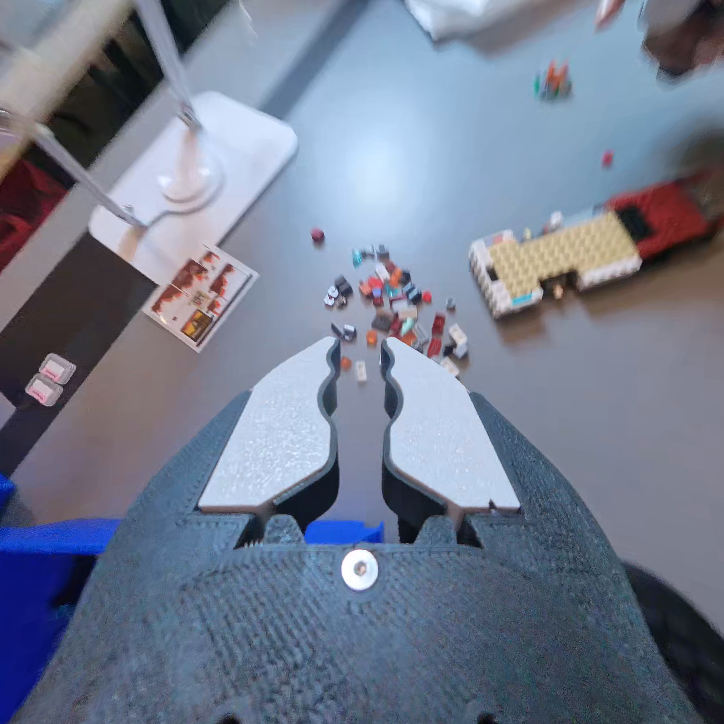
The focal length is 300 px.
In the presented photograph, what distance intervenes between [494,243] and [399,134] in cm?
16.9

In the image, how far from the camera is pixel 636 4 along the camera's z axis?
30.9 centimetres

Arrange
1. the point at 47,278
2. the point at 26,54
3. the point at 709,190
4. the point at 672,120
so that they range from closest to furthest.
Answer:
the point at 26,54 < the point at 709,190 < the point at 672,120 < the point at 47,278

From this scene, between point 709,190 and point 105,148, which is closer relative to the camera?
point 709,190

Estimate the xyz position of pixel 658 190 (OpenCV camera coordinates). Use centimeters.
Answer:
(22.7, -13.2, 23.3)

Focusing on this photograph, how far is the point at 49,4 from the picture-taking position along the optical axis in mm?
171

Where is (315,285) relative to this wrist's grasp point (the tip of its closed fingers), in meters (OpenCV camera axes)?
(-0.044, -0.065, 0.148)

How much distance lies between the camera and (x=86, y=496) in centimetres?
28.1

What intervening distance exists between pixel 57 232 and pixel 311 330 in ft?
1.15

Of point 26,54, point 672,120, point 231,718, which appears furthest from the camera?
point 672,120

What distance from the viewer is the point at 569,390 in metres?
0.23

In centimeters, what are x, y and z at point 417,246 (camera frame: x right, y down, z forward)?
(5.2, -10.9, 28.5)

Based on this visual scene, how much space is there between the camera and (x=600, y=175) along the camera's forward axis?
271mm

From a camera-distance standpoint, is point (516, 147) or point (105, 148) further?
point (105, 148)

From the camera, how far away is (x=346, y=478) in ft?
0.81

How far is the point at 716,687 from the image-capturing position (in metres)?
0.17

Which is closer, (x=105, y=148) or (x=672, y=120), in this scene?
(x=672, y=120)

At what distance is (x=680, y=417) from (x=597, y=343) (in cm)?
7.2

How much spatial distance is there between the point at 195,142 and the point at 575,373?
46.0 cm

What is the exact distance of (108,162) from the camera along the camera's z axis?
0.38m

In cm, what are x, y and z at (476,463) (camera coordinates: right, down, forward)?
(2.7, 2.4, 7.2)

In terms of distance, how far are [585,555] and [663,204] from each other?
0.30 m

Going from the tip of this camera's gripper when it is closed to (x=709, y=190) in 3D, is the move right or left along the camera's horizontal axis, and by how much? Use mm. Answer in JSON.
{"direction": "right", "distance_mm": 259}

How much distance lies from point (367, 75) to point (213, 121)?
0.620 feet

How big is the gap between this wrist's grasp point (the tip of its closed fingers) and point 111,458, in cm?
29.2

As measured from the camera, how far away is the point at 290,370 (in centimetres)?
10.4

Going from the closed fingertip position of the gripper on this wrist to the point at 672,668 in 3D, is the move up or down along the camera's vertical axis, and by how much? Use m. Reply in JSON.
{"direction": "down", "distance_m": 0.185}
